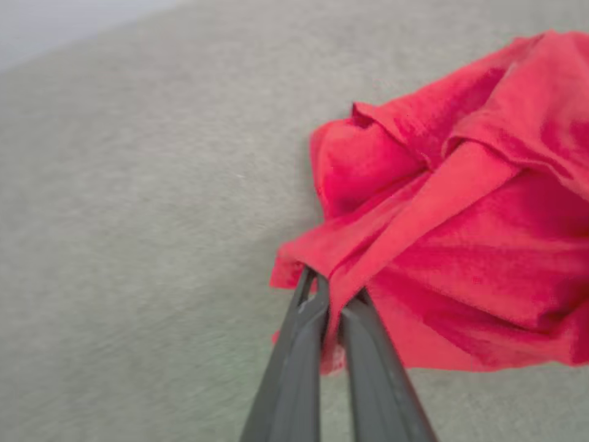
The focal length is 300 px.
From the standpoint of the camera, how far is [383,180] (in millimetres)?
159

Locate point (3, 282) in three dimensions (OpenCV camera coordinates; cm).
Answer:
(-16.6, 3.5, 18.5)

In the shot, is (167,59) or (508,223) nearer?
(508,223)

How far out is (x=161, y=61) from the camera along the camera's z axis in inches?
9.12

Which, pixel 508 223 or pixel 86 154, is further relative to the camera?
pixel 86 154

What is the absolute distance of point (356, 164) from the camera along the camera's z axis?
161 millimetres

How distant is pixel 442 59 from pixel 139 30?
24.1cm

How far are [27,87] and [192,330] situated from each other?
0.777ft

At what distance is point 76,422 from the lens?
157 millimetres

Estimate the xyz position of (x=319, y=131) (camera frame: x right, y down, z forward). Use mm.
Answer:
(15, -53, 175)

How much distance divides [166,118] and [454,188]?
0.616 ft

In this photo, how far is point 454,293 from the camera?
123 millimetres

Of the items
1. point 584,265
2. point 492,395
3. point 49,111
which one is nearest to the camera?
point 584,265

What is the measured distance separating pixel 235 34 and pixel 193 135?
3.80 inches

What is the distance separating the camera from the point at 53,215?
195 mm

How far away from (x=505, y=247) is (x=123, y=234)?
0.198 metres

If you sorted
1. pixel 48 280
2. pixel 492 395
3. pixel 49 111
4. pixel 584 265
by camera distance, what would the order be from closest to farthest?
pixel 584 265
pixel 492 395
pixel 48 280
pixel 49 111

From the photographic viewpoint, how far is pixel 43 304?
0.177m

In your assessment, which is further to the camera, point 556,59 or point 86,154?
point 86,154

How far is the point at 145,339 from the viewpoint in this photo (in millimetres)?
164

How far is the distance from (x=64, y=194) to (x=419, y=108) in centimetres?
22.2

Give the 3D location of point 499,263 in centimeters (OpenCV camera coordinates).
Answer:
(8.8, 1.8, 12.0)

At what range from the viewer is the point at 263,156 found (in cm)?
18.8
